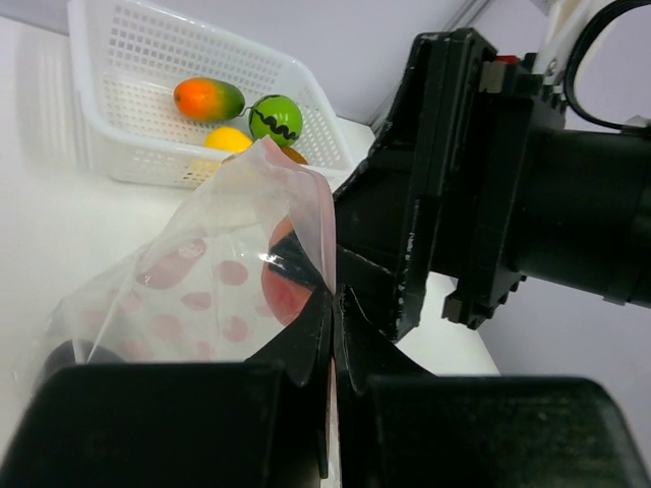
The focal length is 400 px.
Of pixel (573, 317) and pixel (334, 215), which is a longer way from the camera?
pixel (573, 317)

is the camera less than 6.7 inches away from pixel (427, 156)
Write 1 for yes and 0 for no.
1

Can you tell how far pixel (260, 46) is from the camera in inches? No need to be exact. Just the number.
24

I need to know which is nearer the camera, pixel (61, 381) or pixel (211, 41).
pixel (61, 381)

